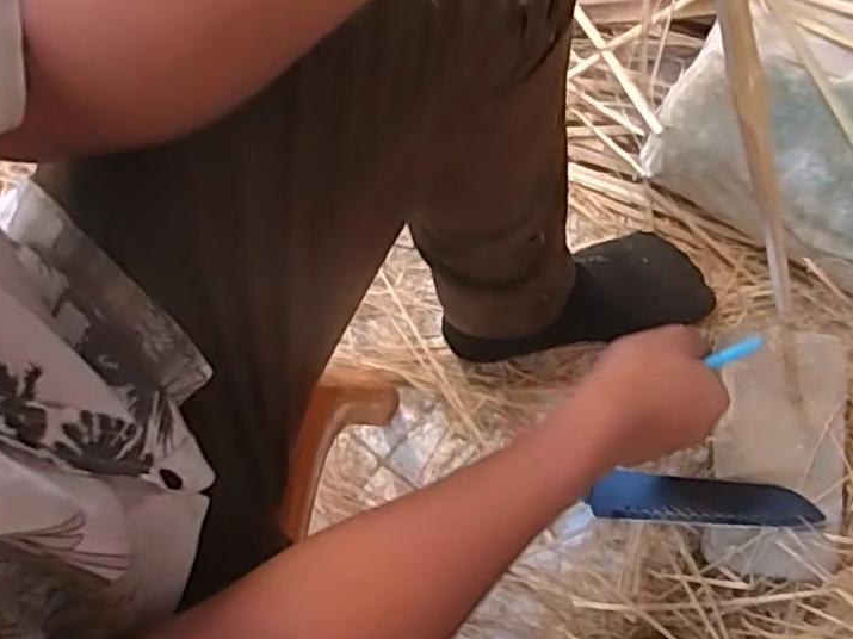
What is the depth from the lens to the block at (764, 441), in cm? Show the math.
Edges: (802, 330), (777, 579)
Real size across the line of sight ≈ 21.5 cm
Size in pixels = √((802 - 777)² + (579 - 330)²) = 250 px
Focal length ≈ 790 px
Depth = focal length × real size / size in pixels = 790 × 21.5 / 250 = 67.9 cm
